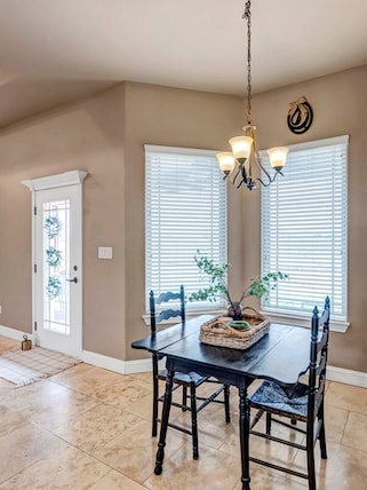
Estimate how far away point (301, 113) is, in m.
3.46
